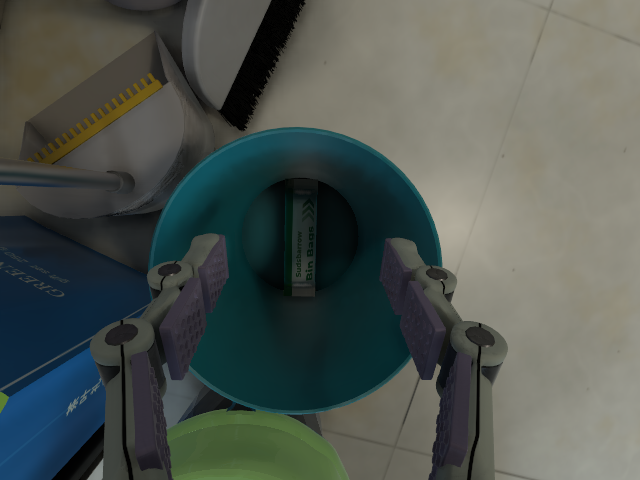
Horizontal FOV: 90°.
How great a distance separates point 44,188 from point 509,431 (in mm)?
844

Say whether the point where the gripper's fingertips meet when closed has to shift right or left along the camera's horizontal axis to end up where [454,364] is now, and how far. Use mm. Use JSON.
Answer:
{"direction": "right", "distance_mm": 43}

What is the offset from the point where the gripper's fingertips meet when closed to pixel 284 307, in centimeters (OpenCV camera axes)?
(-4.7, 8.7, 34.5)

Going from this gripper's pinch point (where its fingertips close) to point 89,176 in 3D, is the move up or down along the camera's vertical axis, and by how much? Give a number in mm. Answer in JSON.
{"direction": "up", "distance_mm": 75}

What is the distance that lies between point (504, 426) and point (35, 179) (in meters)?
0.786

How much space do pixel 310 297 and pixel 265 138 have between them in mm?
331

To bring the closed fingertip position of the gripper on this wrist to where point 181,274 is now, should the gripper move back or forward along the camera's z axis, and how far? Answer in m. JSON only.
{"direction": "back", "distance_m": 0.026}

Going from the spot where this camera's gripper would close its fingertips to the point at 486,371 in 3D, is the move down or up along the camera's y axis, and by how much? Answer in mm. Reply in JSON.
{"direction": "down", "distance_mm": 22}

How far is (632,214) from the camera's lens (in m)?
0.574

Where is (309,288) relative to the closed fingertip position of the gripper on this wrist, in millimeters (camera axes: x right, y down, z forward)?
(-11, 65, 389)

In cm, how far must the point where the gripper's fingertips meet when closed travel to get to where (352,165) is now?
20.3

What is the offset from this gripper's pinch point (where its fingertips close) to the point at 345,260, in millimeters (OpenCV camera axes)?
(50, 21, 412)

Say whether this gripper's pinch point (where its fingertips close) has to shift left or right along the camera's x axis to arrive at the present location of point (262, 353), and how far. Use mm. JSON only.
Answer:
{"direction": "left", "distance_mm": 55}

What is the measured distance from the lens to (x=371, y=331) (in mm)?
347

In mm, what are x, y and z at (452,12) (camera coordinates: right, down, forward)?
(211, -362, 514)

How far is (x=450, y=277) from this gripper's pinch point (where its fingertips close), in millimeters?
58

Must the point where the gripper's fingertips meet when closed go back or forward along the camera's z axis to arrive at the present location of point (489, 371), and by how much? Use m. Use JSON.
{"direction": "back", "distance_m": 0.051}

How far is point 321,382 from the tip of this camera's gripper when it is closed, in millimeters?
207

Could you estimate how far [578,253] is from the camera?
577mm

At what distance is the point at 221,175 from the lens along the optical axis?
0.296 m
